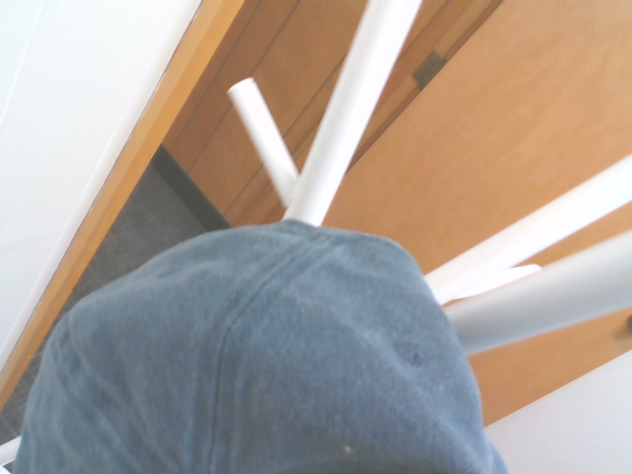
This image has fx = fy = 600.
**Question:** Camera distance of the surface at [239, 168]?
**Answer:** 8.4 feet

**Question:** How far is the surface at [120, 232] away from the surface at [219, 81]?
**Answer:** 2.4 feet

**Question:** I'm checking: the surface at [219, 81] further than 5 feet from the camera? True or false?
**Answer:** true

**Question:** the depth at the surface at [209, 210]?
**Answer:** 9.0 feet

